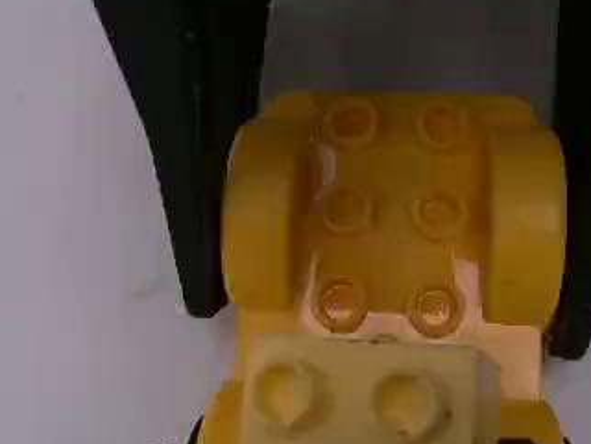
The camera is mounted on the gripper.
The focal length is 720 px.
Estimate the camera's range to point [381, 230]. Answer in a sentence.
Point [381, 230] sits 11.4 cm from the camera.

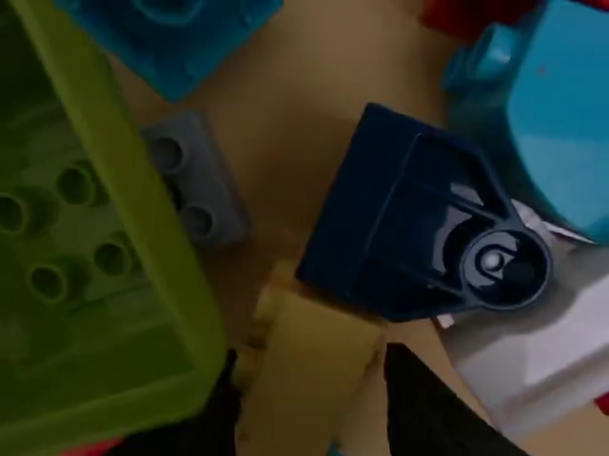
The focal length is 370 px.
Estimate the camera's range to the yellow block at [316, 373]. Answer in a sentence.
The yellow block at [316, 373] sits 7.2 cm from the camera.

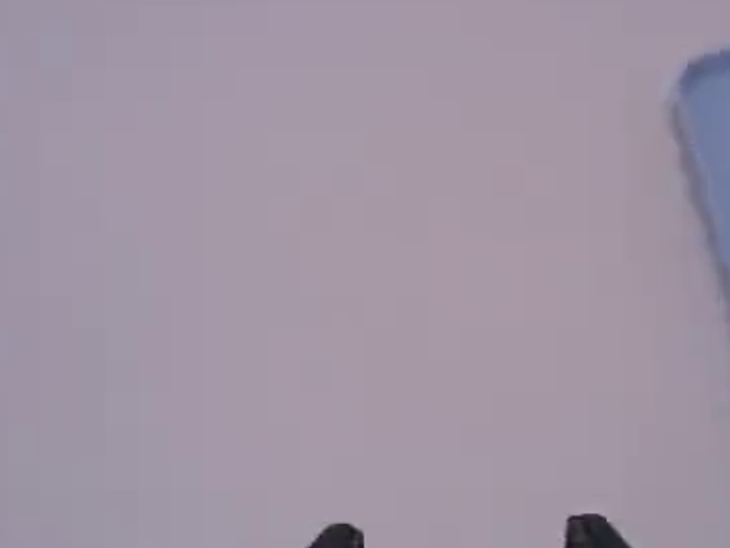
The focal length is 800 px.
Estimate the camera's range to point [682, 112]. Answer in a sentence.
Point [682, 112] sits 33.3 cm from the camera.

